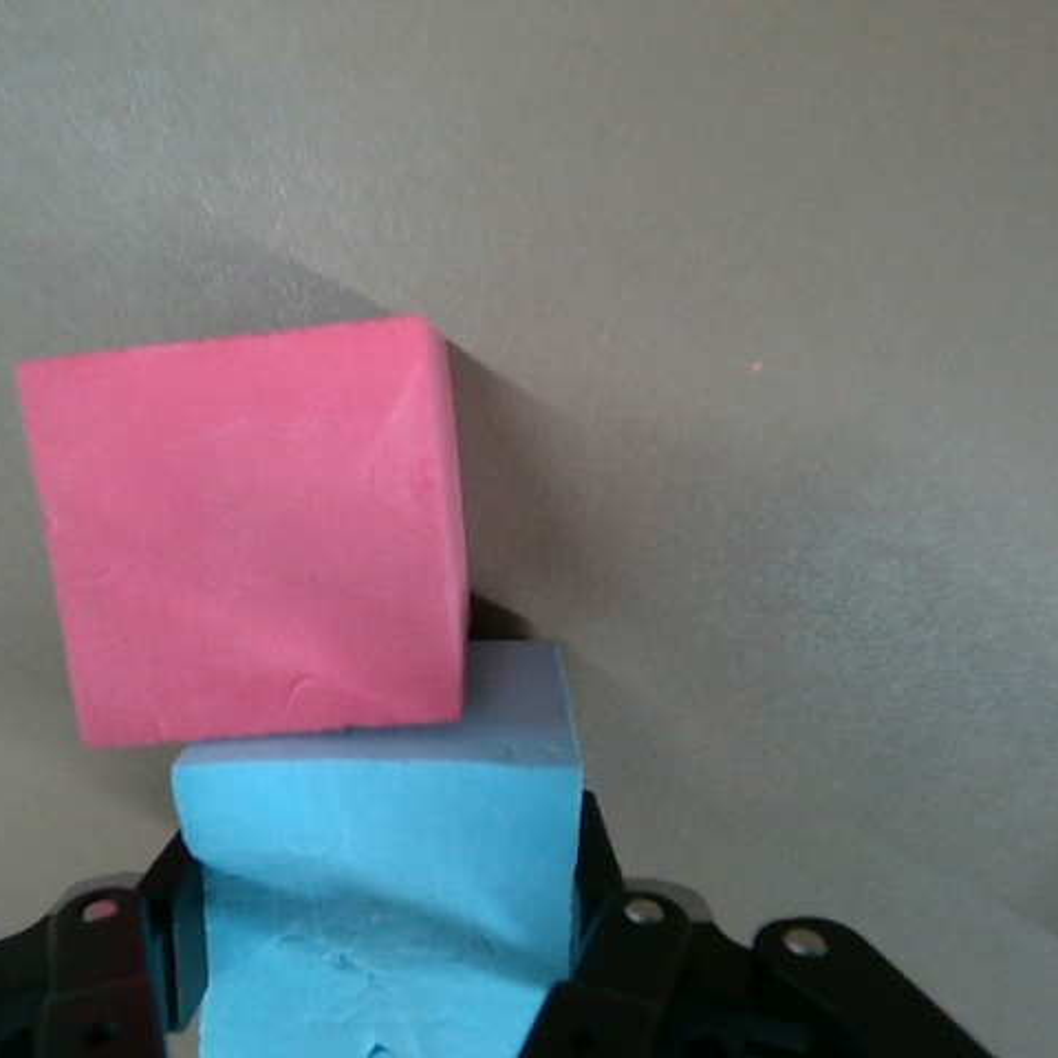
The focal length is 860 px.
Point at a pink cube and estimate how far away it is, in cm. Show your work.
Position in the image: (252, 494)
Edge pixels: (229, 340), (274, 732)
Span in pixels = √((274 - 229)² + (732 - 340)²) = 395 px
Real span ≈ 5.7 cm
Depth = focal length · real span / span in pixels = 860 · 5.7 / 395 = 12.4 cm
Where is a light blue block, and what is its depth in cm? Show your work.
Position in the image: (389, 880)
Edge pixels: (207, 881), (576, 842)
Span in pixels = √((576 - 207)² + (881 - 842)²) = 371 px
Real span ≈ 5.6 cm
Depth = focal length · real span / span in pixels = 860 · 5.6 / 371 = 13.0 cm
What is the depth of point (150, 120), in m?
0.169
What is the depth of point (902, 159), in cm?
16.6
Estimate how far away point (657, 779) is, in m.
0.192
